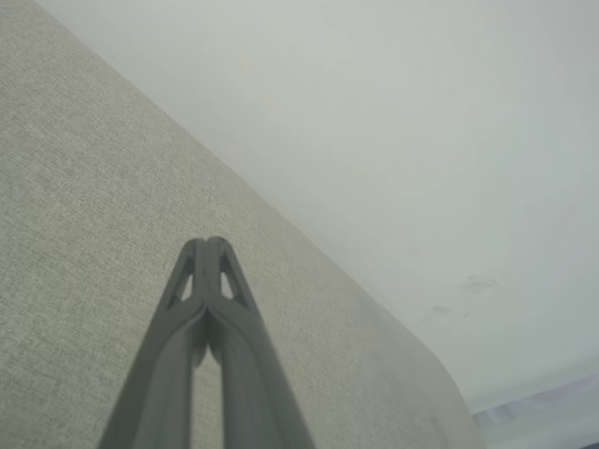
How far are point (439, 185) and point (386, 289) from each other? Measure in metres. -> They're about 0.258 m apart.
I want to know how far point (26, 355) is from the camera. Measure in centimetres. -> 14.7 cm or so.
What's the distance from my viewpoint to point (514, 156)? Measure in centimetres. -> Roughly 70.3 cm.
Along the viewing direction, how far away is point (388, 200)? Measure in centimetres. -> Maybe 72.8 cm.
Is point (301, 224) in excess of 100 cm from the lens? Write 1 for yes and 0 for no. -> 0
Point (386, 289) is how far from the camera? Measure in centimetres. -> About 86.3 cm from the camera.
